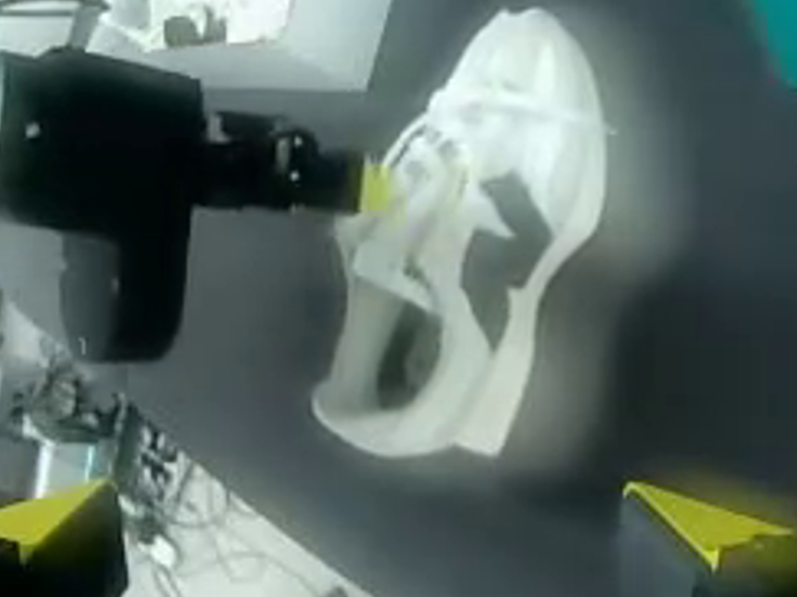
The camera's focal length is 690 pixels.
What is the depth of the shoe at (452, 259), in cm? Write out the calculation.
True span: about 27.6 cm
Endpoints: (372, 450), (553, 21)
Span in the image = sqrt((553 - 372)^2 + (450 - 21)^2) = 466 px
Depth = focal length * true span / span in the image = 690 * 27.6 / 466 = 40.9 cm
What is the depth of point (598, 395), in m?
0.386
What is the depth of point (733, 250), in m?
0.349
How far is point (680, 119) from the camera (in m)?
0.383
